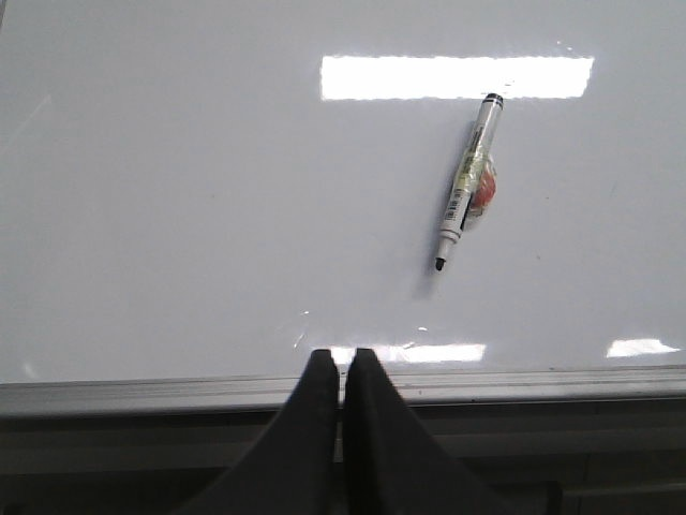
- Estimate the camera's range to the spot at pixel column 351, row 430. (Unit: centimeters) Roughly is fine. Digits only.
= 9
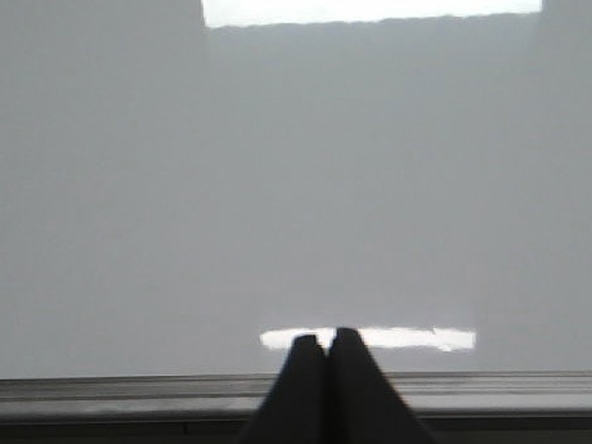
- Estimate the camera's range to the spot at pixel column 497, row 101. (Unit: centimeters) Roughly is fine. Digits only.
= 34
